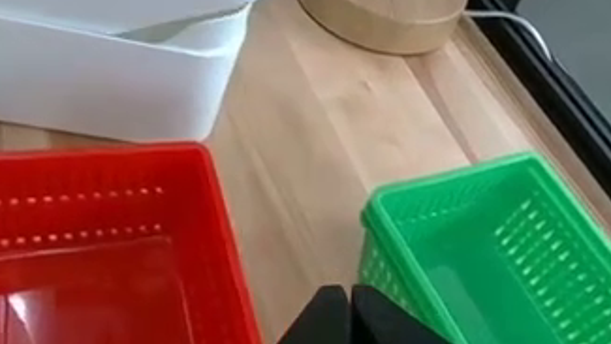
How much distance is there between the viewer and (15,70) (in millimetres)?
314

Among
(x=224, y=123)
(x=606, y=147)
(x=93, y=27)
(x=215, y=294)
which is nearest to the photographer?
(x=215, y=294)

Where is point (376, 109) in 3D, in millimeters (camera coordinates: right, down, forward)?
(51, -44, 442)

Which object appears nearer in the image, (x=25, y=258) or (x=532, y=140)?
(x=25, y=258)

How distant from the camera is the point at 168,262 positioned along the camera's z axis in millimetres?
308

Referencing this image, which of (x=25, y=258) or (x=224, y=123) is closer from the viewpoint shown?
(x=25, y=258)

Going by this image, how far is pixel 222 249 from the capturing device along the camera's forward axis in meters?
0.255

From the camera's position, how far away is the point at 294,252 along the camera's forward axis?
13.56 inches

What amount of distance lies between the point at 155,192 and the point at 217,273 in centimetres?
5.6

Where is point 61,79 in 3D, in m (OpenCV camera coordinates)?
(-0.129, -0.048, 0.320)

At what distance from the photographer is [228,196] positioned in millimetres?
358

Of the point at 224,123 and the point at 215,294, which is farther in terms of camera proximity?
the point at 224,123

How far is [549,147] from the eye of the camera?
1.523 feet

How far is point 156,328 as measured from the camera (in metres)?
0.286

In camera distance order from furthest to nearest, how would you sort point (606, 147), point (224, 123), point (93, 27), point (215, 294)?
point (606, 147)
point (224, 123)
point (93, 27)
point (215, 294)

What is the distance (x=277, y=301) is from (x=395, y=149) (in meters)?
0.150

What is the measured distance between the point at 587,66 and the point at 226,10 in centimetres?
225.3

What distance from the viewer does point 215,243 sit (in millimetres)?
264

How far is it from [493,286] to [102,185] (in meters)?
0.223

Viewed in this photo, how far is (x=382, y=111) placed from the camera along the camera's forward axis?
0.442m

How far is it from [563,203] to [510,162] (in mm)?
35

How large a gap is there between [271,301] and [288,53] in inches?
8.16

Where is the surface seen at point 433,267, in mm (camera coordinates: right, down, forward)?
(75, 57, 355)
